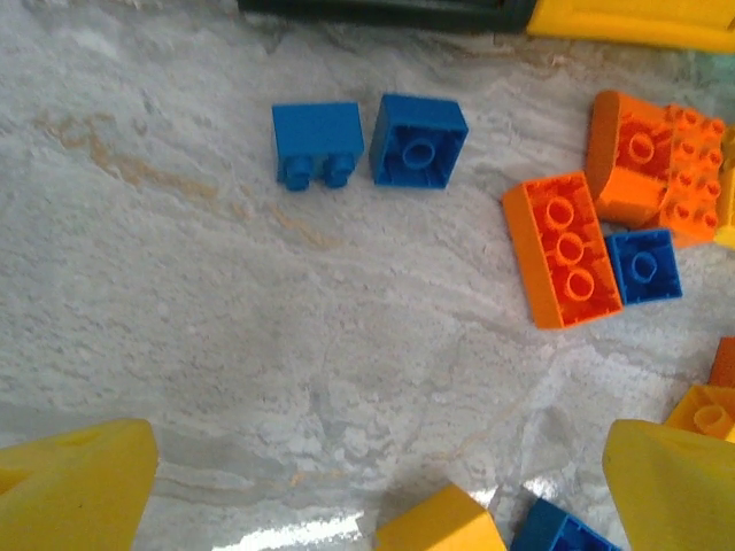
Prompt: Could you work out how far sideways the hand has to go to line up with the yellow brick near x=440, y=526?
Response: 0.9 inches right.

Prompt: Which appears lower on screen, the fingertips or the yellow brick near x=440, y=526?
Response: The yellow brick near x=440, y=526.

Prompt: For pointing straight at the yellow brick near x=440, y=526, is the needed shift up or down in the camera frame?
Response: Down.

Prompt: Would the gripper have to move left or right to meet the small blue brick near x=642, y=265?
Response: Right.

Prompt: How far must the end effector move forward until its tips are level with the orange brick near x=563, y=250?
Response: 4.4 inches.

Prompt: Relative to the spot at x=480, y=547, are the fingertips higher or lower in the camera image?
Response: Higher.

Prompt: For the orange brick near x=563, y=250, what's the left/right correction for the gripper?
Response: 3.1 inches right.

